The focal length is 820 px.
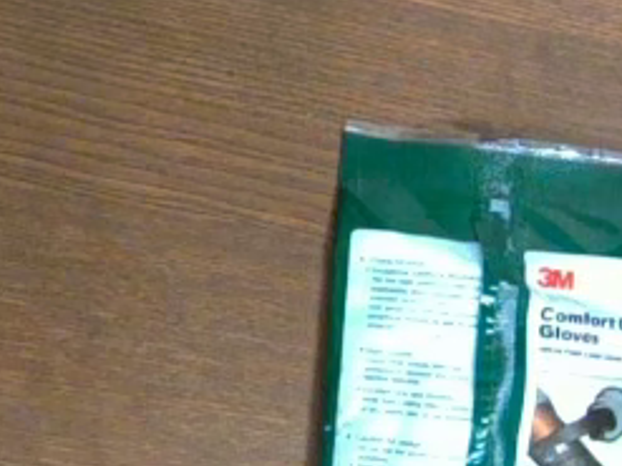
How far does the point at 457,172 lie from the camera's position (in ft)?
1.159

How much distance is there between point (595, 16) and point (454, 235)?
0.118 m

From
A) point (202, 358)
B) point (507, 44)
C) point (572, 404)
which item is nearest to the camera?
point (202, 358)

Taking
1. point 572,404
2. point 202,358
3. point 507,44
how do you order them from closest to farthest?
point 202,358 < point 572,404 < point 507,44

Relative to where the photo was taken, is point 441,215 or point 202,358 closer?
point 202,358

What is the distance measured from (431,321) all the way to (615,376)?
7.9 centimetres

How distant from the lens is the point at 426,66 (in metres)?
0.358

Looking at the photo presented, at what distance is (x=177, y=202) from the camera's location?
1.056ft

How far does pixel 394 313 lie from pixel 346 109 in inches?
3.35

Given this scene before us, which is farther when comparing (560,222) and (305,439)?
(560,222)

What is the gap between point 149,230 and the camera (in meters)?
0.318

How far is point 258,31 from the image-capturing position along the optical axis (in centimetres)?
33.8

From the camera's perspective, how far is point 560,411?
34.0 cm

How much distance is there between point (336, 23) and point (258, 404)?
158 millimetres

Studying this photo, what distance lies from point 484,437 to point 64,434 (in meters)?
0.164

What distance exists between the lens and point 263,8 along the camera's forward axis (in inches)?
13.37

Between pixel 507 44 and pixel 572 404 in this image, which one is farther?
pixel 507 44

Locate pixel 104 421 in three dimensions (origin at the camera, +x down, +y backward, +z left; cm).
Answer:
(7.3, -30.6, 8.0)

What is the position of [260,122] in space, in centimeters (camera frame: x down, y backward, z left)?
(-4.5, -33.5, 2.2)

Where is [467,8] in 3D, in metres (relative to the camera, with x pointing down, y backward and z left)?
(-0.093, -0.365, -0.062)

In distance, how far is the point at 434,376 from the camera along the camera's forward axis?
33.0 cm

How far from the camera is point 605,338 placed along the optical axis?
0.351m

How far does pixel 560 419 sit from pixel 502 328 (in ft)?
0.136
